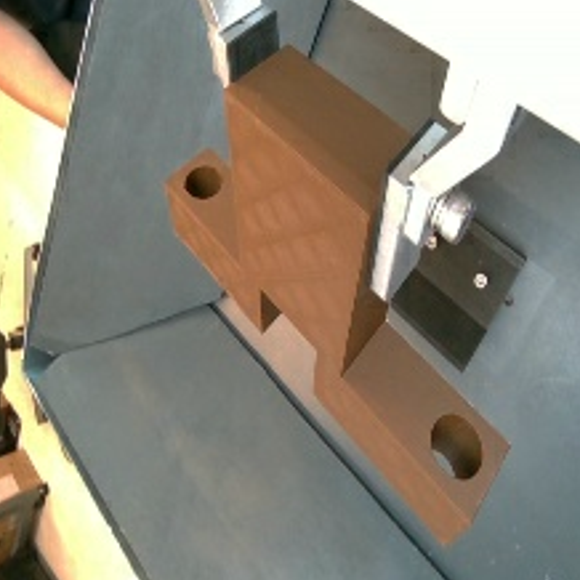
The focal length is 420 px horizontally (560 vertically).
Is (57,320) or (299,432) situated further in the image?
(57,320)

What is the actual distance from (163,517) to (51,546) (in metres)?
2.670

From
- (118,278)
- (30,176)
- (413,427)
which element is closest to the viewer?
(413,427)

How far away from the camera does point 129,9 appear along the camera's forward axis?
407mm

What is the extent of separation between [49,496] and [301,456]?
2.649m

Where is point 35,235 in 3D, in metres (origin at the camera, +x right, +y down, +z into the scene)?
(-1.429, -0.230, 2.337)

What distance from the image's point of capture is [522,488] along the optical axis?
36.5 centimetres

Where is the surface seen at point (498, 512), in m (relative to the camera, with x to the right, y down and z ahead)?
(0.192, 0.154, 0.377)

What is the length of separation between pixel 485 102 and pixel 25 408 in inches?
121.08

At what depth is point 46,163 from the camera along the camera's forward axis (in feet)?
7.300

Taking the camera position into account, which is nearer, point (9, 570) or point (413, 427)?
point (413, 427)

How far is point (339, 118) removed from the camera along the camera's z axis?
125mm

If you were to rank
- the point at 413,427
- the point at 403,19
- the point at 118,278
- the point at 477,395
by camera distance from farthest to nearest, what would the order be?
the point at 118,278
the point at 477,395
the point at 413,427
the point at 403,19

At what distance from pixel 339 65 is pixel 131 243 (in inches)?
10.97

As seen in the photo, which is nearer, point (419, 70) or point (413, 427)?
point (413, 427)

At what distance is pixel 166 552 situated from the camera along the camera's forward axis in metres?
0.424

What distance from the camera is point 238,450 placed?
0.463 m

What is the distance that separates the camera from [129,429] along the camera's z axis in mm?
479

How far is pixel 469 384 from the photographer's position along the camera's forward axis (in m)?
0.384

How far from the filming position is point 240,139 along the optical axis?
135 millimetres

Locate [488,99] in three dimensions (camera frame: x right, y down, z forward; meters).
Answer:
(0.040, -0.029, 0.082)

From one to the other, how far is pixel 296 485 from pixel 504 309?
246mm

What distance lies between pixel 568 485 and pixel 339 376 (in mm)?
304
